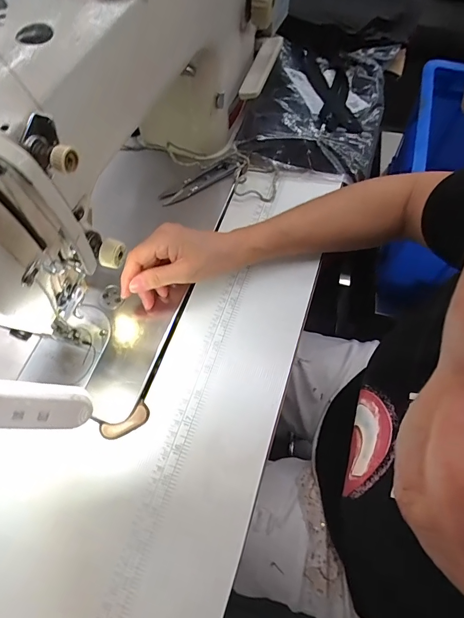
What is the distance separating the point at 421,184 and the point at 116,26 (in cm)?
31.0

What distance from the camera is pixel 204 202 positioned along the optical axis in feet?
1.544

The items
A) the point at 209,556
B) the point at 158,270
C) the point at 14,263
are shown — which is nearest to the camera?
the point at 14,263

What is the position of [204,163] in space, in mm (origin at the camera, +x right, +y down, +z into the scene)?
(-33, -177, 474)

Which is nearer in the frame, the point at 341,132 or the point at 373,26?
the point at 341,132

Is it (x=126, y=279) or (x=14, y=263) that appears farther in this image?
(x=126, y=279)

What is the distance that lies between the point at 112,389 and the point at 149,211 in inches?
8.40

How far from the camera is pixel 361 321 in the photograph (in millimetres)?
1133

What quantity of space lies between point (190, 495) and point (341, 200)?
319 millimetres

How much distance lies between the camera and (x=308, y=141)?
1.516 feet

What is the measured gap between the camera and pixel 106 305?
1.314 ft

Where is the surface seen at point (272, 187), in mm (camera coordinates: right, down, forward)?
(49, -144, 462)

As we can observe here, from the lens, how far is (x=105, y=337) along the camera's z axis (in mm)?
386

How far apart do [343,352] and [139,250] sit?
0.345 m

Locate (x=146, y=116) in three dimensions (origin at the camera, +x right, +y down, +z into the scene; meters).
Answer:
(-0.122, -0.277, 0.559)

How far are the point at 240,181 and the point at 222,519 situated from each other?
0.354 metres

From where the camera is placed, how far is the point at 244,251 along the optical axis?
0.381 m

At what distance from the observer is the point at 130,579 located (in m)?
0.298

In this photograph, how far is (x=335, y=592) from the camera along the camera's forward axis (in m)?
0.412

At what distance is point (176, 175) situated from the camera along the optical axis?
0.469m

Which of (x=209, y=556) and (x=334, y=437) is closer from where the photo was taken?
(x=209, y=556)

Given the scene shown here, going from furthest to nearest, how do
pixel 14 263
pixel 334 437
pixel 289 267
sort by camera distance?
pixel 334 437 > pixel 289 267 > pixel 14 263

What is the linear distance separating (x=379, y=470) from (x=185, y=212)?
1.114 feet
